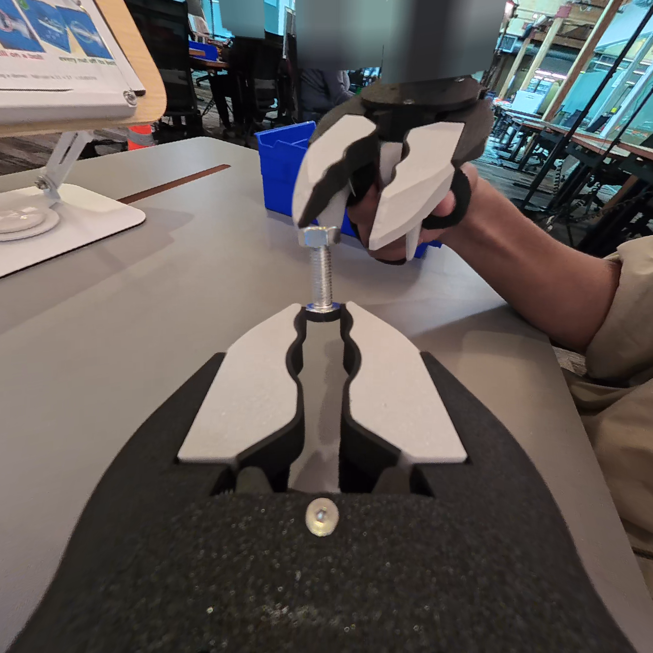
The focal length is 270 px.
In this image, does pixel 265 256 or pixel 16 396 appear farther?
pixel 265 256

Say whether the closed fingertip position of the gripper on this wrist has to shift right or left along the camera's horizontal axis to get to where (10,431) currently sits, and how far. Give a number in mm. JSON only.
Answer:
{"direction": "left", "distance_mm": 190}

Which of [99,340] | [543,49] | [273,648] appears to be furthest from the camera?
[543,49]

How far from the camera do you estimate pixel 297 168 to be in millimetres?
381

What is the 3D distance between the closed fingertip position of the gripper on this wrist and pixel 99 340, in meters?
0.20

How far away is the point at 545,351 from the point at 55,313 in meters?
0.48

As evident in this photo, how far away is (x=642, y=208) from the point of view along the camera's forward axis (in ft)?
6.74

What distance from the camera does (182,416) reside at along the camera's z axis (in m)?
0.07

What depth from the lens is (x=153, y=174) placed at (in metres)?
0.48

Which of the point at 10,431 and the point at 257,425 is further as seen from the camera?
the point at 10,431

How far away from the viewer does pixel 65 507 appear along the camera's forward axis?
145mm

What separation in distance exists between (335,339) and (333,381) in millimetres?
48

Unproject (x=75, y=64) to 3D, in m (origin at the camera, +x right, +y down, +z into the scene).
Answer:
(-0.224, -0.234, 0.245)

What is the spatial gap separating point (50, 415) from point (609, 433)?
1.497ft

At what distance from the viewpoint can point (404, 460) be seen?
6.3 centimetres

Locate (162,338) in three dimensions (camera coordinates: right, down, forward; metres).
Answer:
(-0.139, 0.010, 0.233)

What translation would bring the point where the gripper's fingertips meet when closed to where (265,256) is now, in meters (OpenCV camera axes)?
(-0.077, -0.080, 0.207)

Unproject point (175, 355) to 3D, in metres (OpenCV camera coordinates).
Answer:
(-0.122, 0.024, 0.222)

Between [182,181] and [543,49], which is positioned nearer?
[182,181]

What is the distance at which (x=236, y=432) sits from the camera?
68 millimetres

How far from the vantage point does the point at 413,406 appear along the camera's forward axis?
0.07 m

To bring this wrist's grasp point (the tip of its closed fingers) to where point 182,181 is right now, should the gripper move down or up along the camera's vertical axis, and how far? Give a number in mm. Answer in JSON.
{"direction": "up", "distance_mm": 243}

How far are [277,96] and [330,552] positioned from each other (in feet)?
14.14

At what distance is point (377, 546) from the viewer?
0.149 feet

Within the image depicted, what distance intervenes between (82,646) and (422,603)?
4.6cm

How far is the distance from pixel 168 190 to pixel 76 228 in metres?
0.16

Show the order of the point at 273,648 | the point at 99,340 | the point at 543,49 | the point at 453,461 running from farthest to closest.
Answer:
the point at 543,49, the point at 99,340, the point at 453,461, the point at 273,648
